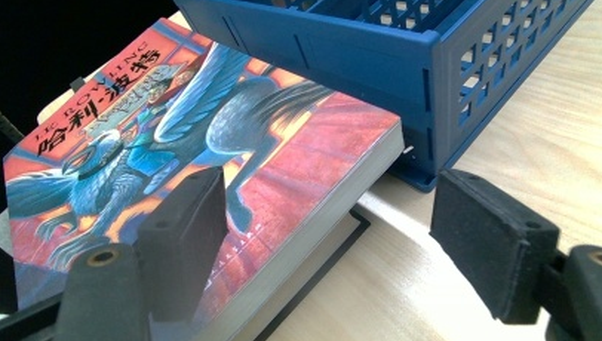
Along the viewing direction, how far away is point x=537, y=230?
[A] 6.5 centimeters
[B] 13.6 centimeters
A
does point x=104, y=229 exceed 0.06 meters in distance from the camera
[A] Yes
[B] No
A
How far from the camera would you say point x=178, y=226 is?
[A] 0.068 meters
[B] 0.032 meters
A
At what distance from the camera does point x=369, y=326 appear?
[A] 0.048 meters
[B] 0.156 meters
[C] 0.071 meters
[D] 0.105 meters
B
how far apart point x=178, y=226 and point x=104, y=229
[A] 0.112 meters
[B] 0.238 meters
A
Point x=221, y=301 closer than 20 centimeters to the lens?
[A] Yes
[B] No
A
